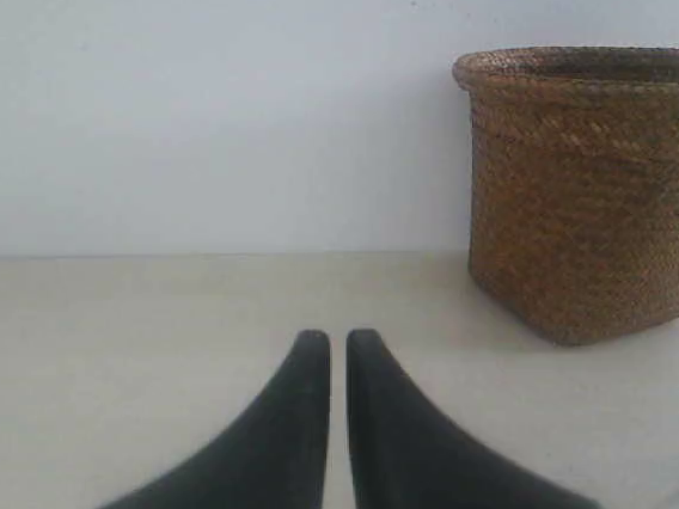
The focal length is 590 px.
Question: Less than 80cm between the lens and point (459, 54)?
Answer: Yep

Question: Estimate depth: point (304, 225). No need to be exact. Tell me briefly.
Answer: Approximately 69cm.

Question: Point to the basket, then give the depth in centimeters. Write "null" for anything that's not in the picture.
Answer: (582, 203), 46cm

